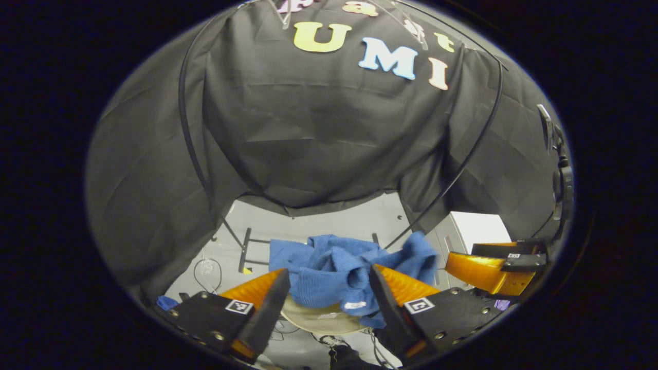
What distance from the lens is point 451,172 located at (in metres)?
1.06

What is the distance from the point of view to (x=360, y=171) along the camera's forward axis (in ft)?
4.20

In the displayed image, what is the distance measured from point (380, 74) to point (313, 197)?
3.914 ft

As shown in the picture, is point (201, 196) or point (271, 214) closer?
point (201, 196)

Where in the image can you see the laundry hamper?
[318,318]

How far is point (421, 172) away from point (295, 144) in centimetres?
114.3

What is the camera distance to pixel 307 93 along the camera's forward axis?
2.639 ft

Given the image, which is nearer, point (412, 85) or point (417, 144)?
point (412, 85)

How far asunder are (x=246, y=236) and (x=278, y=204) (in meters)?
0.42

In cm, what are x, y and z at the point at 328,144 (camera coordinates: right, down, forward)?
(0.2, -32.9, 106.5)

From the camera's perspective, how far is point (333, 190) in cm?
138.6

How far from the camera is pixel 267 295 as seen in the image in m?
0.08

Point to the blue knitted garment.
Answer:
(334, 270)

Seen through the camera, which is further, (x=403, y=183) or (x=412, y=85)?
(x=403, y=183)

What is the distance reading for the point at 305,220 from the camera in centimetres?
130.0

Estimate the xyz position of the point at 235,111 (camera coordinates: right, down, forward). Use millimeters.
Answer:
(-576, -537, 799)

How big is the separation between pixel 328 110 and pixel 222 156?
85.0cm

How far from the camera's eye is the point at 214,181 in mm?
1024

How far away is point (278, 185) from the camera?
126.7 centimetres
